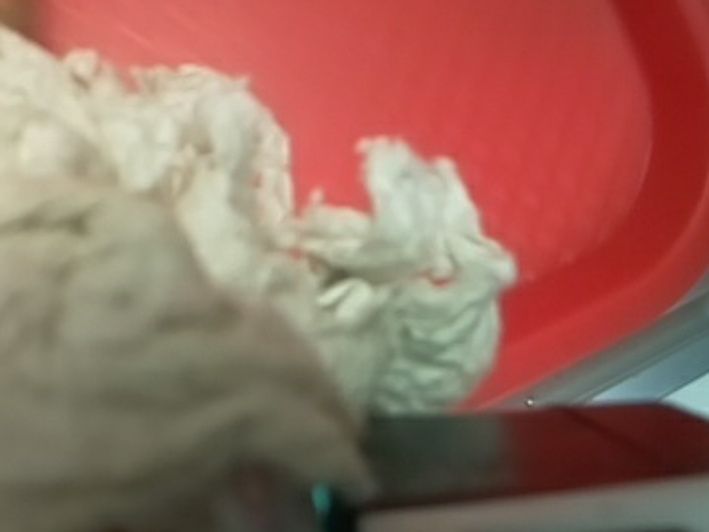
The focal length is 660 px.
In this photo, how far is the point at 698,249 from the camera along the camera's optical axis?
0.18m

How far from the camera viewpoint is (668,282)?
18.3 cm

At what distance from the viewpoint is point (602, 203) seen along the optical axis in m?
0.20

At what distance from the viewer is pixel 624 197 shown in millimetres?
197

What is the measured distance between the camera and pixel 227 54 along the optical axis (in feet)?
0.56

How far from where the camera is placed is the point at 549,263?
19.0 cm

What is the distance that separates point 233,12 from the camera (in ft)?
0.56

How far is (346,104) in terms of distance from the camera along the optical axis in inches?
7.01

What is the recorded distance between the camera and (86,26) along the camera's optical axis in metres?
0.16

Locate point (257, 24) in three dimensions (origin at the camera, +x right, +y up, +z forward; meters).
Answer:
(-0.025, 0.065, 0.173)
